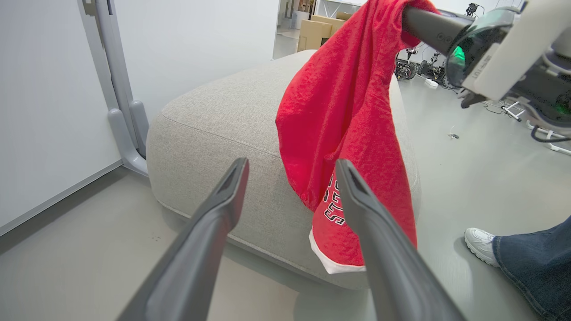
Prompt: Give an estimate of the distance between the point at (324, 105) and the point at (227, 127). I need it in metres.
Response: 0.213

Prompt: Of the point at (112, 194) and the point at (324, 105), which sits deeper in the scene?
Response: point at (112, 194)

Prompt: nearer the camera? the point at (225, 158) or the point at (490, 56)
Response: point at (490, 56)

